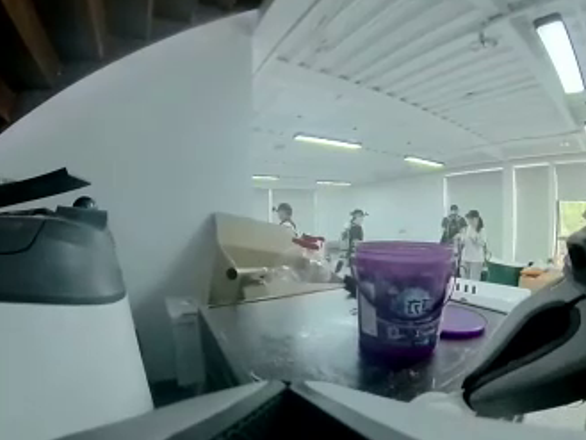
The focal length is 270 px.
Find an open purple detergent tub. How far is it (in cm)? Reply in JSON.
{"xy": [399, 296], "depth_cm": 35.3}
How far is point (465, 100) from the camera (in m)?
2.632
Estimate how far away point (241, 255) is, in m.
1.436
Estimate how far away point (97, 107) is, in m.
1.128
